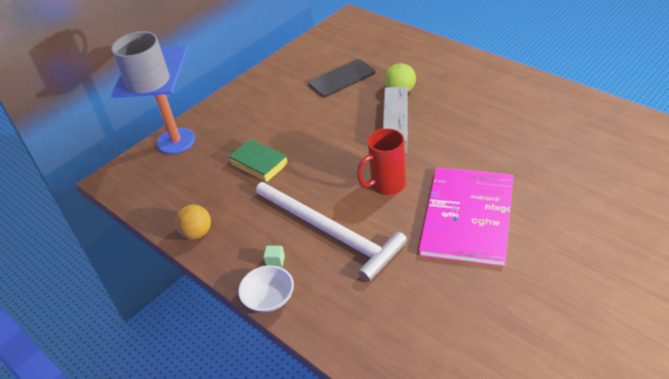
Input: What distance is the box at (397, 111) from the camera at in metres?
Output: Approximately 1.43 meters.
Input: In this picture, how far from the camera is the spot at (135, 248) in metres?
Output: Approximately 1.87 meters.
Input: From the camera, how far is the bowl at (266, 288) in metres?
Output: Approximately 1.16 meters.
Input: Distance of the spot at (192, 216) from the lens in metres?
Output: Approximately 1.23 meters.
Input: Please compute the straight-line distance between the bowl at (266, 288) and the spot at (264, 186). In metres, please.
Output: Approximately 0.24 meters.
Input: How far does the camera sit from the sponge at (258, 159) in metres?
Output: Approximately 1.38 meters.
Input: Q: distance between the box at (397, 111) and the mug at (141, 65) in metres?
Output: Approximately 0.54 meters.
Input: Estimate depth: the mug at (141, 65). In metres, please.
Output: Approximately 1.26 meters.
